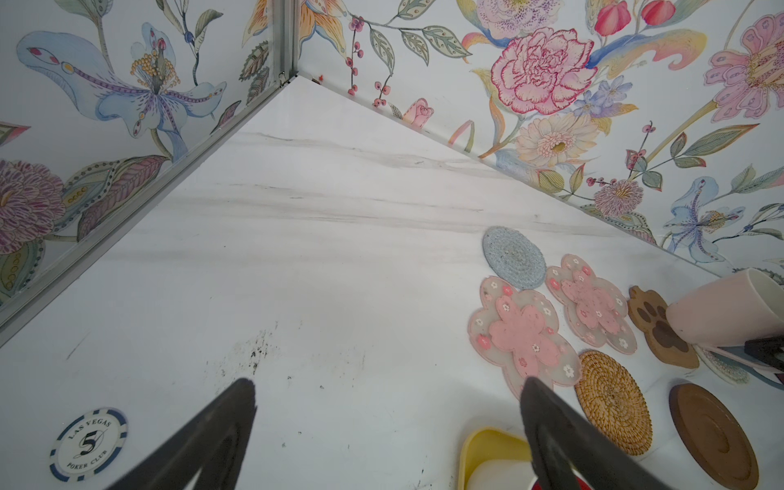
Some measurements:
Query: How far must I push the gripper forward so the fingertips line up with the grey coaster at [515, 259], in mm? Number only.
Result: 303
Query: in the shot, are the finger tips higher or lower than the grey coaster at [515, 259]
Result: lower
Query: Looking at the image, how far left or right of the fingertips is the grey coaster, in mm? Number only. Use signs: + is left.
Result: -202
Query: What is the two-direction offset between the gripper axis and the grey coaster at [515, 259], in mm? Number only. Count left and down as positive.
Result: (-202, 130)
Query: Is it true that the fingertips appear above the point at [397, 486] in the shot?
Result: yes
